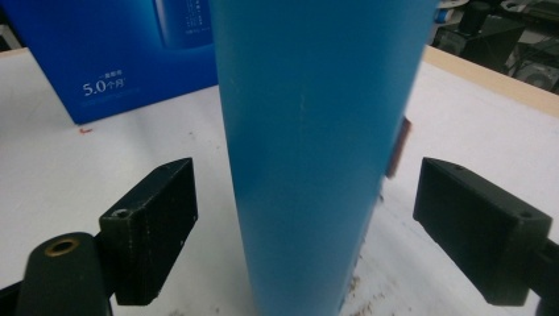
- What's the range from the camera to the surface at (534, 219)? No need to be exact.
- The surface at (534, 219) is at a depth of 6cm.
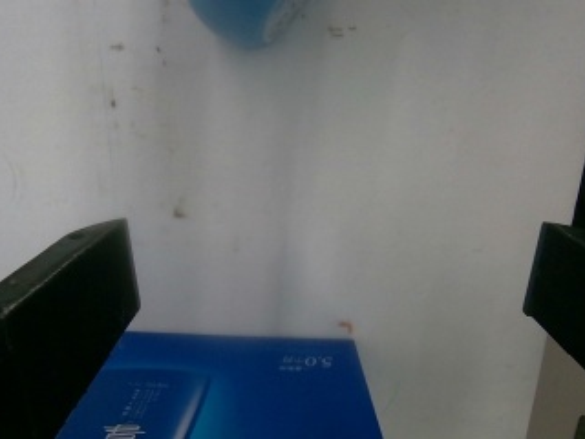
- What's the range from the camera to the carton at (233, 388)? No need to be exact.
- The carton at (233, 388) is at a depth of 22cm.
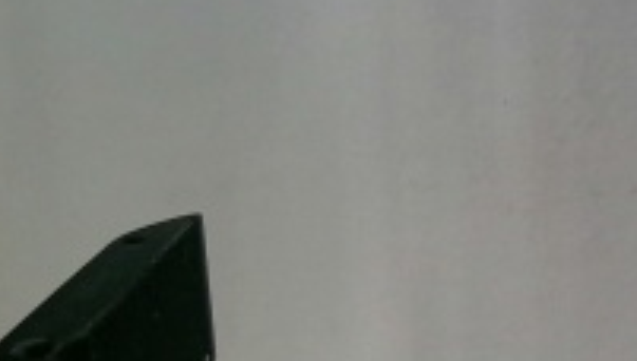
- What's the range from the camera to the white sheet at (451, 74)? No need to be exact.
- The white sheet at (451, 74) is at a depth of 21cm.
